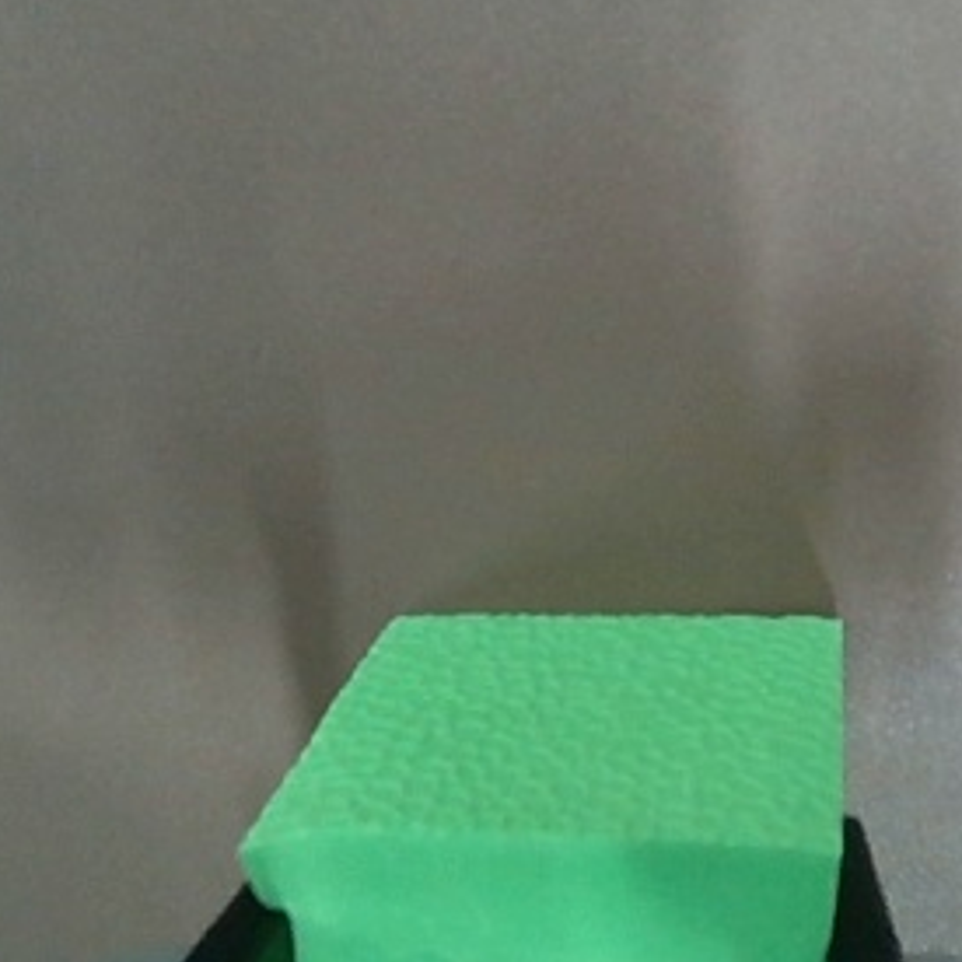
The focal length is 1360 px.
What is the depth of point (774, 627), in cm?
17.5
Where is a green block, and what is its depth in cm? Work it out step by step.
Position in the image: (550, 844)
Opposite edges: (299, 930), (827, 930)
Apparent size = 827 - 299 = 528 px
Actual size ≈ 5.0 cm
Depth = focal length × actual size / apparent size = 1360 × 5.0 / 528 = 12.9 cm
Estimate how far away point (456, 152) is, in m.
0.171
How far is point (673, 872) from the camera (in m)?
0.123
